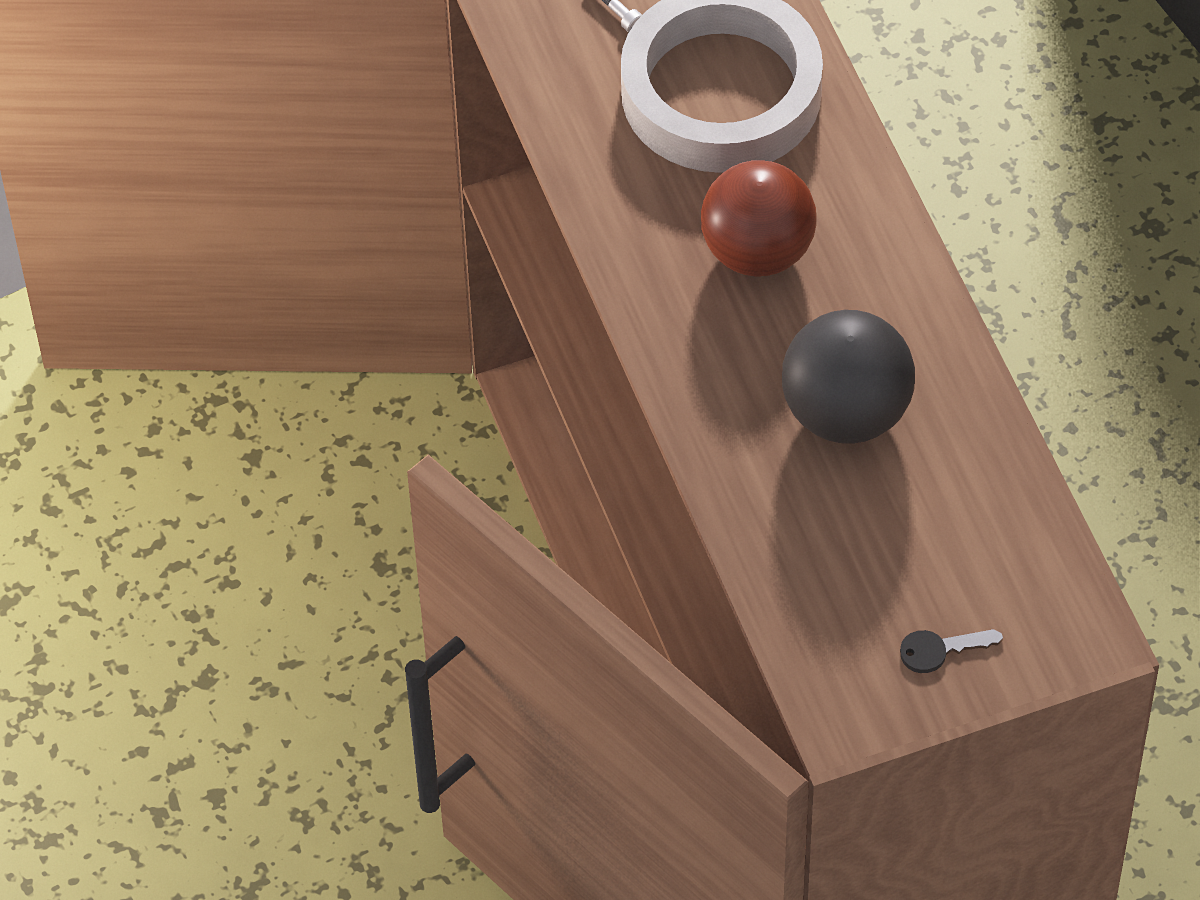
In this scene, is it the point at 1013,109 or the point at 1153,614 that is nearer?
the point at 1153,614

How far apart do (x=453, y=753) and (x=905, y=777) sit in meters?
0.358

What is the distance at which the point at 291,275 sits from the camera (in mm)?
2474

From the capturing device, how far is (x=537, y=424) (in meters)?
2.530

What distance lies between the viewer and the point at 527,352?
2.551 meters

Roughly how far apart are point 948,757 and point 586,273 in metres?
0.315

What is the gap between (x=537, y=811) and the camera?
2.242m

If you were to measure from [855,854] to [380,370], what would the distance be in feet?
2.011

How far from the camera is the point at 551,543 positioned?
2485 millimetres

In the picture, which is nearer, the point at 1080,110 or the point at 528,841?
the point at 528,841

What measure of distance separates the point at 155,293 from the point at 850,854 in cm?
64.8

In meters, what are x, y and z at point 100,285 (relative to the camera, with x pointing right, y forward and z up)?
(-0.288, 2.488, 0.095)

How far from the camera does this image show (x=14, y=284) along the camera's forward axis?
345.2 cm

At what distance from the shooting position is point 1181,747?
241.2 centimetres

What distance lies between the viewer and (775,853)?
6.644ft

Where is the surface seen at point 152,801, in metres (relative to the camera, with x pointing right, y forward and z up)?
(-0.249, 2.404, -0.196)

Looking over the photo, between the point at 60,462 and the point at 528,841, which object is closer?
the point at 528,841
